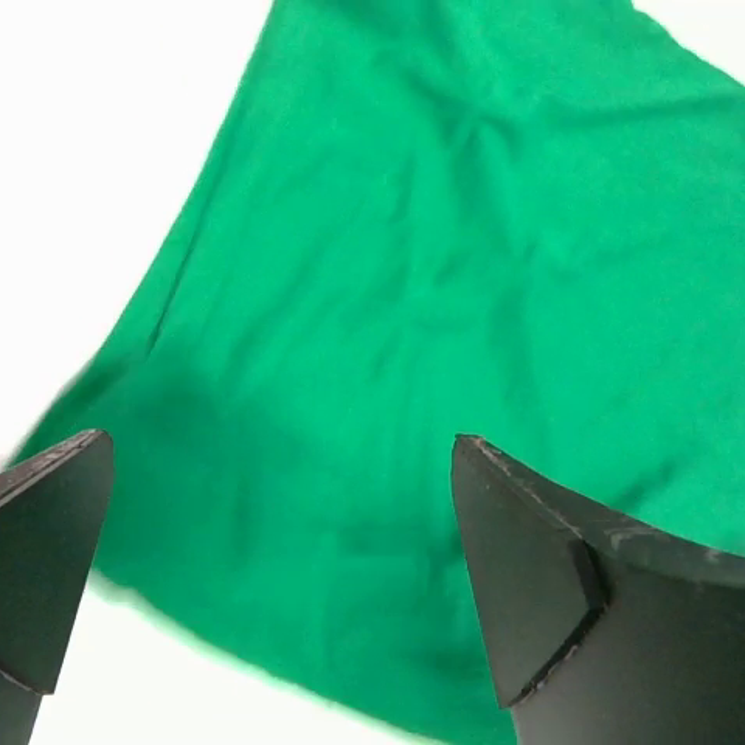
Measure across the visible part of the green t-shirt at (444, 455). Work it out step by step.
Actual size ≈ 38.7 cm
Edges: (311, 689), (678, 45)
Apparent size = √((678 - 311)² + (689 - 45)²) = 741 px
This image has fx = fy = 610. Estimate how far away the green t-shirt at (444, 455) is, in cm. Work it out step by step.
Distance = focal length × actual size / apparent size = 610 × 38.7 / 741 = 31.9 cm
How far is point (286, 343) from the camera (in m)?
0.274
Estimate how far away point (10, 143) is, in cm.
22.6
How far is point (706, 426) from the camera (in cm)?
36.6
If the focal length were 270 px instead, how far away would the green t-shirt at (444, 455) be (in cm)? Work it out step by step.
Distance = focal length × actual size / apparent size = 270 × 38.7 / 741 = 14.1 cm
